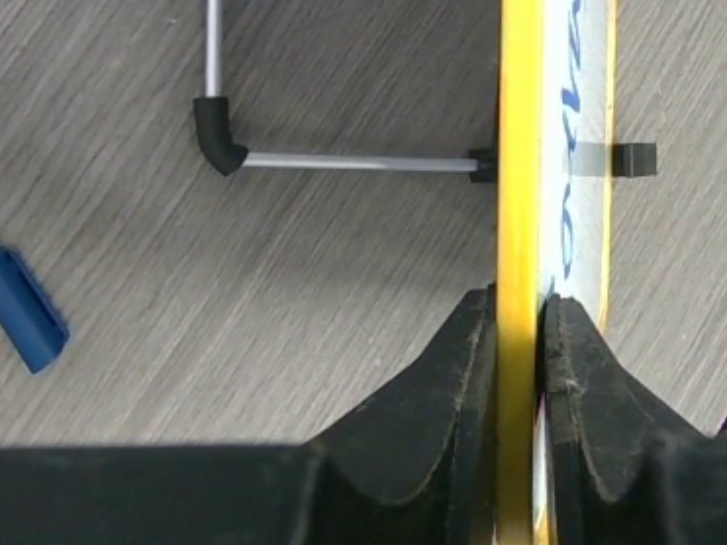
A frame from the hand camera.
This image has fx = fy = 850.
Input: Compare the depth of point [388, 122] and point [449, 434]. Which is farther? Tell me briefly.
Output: Seen from the camera, of point [388, 122] and point [449, 434] the further one is point [388, 122].
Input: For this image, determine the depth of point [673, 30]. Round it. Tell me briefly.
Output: Along the camera's viewing axis, point [673, 30] is 13 in out.
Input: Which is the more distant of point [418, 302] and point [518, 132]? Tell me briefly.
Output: Of point [418, 302] and point [518, 132], the one farther from the camera is point [418, 302].
